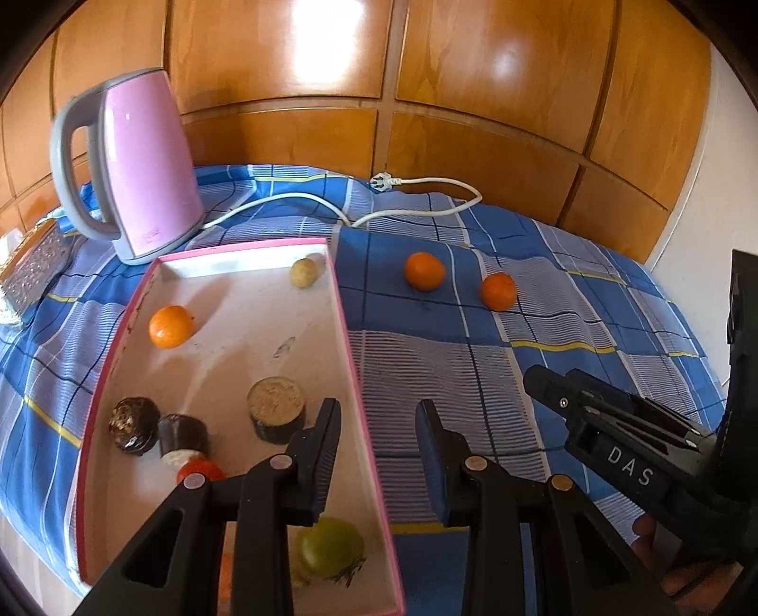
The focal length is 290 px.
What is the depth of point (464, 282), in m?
0.309
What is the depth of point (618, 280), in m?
0.386
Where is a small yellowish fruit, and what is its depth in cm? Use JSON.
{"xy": [303, 273], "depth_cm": 25.0}
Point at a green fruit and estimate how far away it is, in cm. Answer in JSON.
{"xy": [332, 548], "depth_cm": 10.6}
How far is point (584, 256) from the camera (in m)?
0.418
